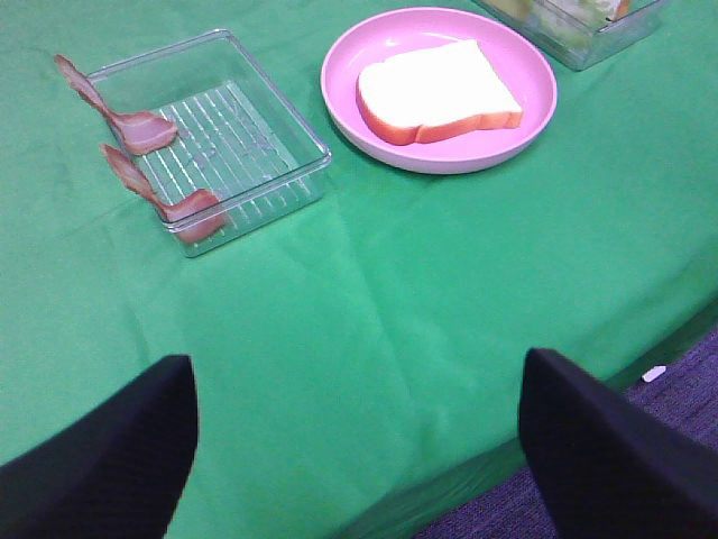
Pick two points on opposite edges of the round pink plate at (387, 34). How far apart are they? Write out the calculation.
Physical size ≈ 20.6 cm
Edges: (322, 90), (555, 90)
Size in the image = 555 − 322 = 233 px
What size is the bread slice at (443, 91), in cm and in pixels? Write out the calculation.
Physical size ≈ 13.2 cm
Edges: (359, 107), (501, 81)
Size in the image = √((501 − 359)² + (107 − 81)²) = 144 px
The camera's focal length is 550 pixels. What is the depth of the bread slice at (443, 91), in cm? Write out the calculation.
Depth = focal length × physical size ÷ size in the image = 550 × 13.2 ÷ 144 = 50.4 cm
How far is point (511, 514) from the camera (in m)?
0.96
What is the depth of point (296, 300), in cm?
39.8
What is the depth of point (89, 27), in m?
0.58
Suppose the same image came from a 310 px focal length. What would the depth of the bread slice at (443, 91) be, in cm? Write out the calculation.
Depth = focal length × physical size ÷ size in the image = 310 × 13.2 ÷ 144 = 28.4 cm
